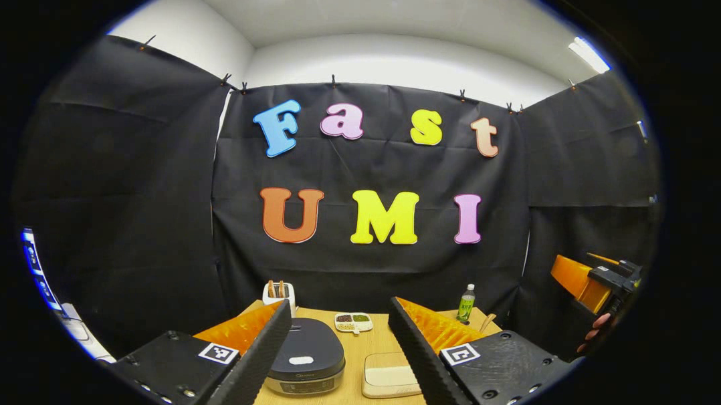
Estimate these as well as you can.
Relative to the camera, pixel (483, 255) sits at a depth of 96 centimeters.
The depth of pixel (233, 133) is 96 centimeters.
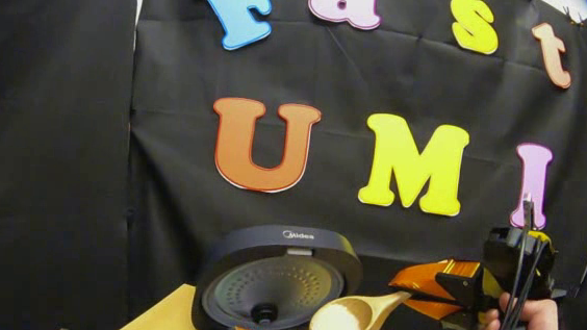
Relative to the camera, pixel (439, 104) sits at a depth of 92 centimeters.
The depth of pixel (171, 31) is 96 centimeters.
